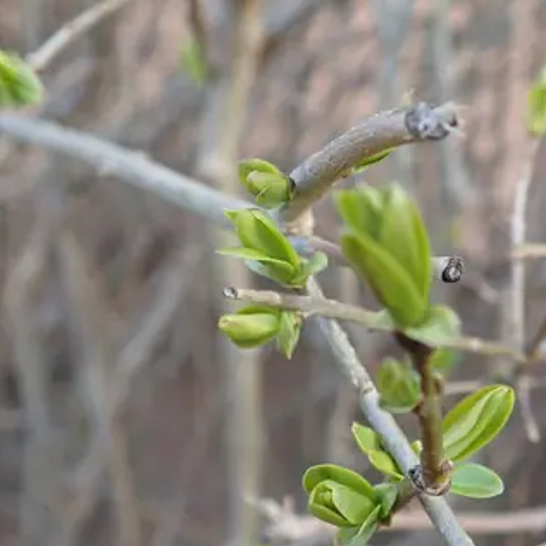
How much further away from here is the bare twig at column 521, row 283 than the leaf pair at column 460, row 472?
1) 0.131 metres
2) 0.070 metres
1
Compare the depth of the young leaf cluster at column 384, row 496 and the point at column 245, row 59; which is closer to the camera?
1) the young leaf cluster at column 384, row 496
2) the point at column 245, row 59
1
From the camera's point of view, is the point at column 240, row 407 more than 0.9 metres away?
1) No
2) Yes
1
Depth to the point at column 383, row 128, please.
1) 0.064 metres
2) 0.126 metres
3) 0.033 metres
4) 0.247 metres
4
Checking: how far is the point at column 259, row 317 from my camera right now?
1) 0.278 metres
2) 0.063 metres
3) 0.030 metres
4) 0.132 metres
1
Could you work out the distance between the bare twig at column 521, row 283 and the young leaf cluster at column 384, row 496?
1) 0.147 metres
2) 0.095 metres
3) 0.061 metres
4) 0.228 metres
1
